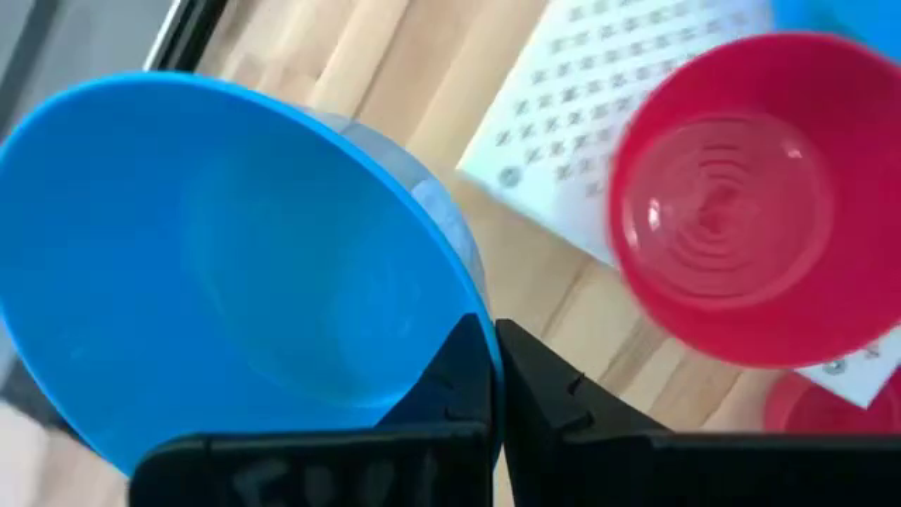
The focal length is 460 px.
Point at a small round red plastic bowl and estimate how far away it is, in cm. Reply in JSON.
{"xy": [755, 178], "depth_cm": 19.1}
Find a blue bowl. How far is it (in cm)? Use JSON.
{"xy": [240, 290], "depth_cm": 14.9}
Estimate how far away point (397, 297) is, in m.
0.139
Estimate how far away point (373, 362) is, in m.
0.148
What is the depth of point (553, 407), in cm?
6.5
